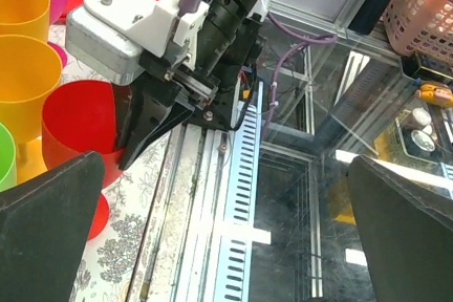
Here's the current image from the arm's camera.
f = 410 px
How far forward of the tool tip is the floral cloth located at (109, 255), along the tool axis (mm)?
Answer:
Still 80 mm.
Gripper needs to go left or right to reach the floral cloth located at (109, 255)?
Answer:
Left, I think.
